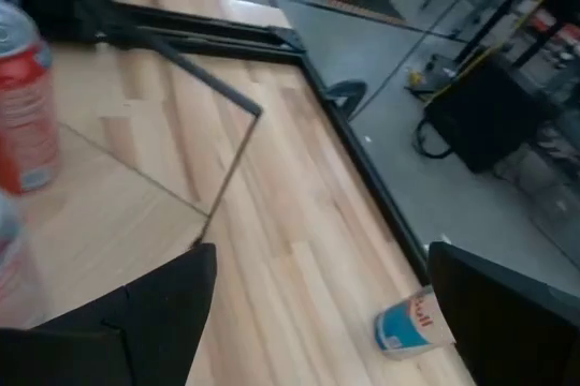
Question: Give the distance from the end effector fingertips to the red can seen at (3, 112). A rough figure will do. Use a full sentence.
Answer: The gap between the jaw tips and the red can seen at (3, 112) is about 212 mm.

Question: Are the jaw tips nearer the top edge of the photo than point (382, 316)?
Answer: Yes.

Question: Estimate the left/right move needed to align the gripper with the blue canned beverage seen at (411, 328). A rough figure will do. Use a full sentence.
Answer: The lateral offset of the blue canned beverage seen at (411, 328) from the gripper fingertips is 99 mm right.

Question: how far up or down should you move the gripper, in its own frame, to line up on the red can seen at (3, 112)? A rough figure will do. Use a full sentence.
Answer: For the arm to point straight at the red can seen at (3, 112), its up/down shift in gripper coordinates is 30 mm up.

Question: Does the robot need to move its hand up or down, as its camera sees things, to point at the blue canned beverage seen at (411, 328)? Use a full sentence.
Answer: In my own camera frame, to point at the blue canned beverage seen at (411, 328) I have to go down.

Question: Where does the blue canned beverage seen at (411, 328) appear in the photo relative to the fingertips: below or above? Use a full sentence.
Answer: The blue canned beverage seen at (411, 328) appears below the fingertips in the photo.

